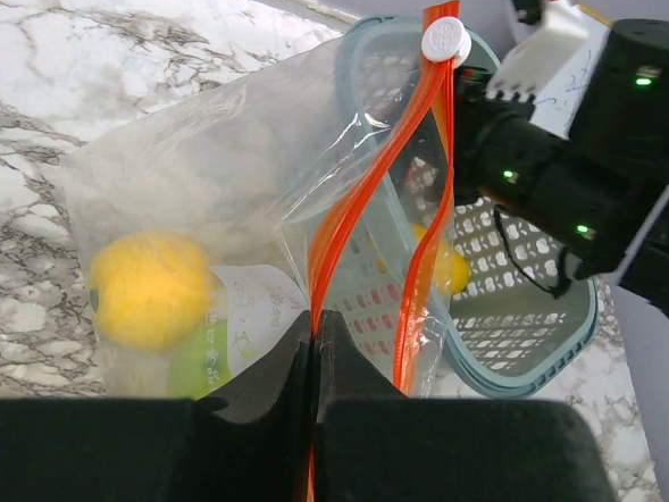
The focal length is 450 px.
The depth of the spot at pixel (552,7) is 0.26 m.
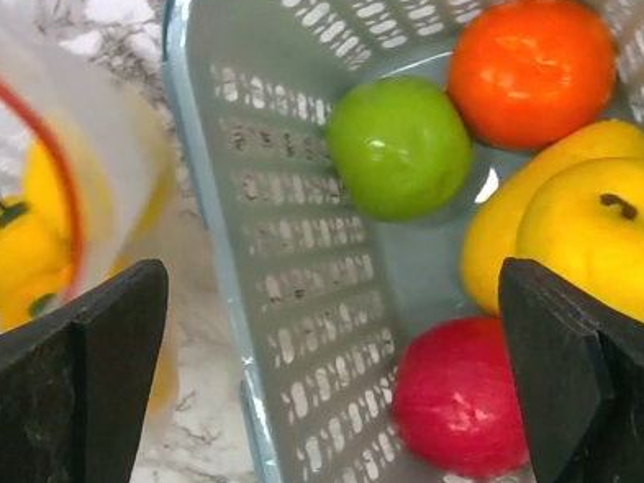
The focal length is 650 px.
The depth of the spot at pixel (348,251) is 0.35 m.
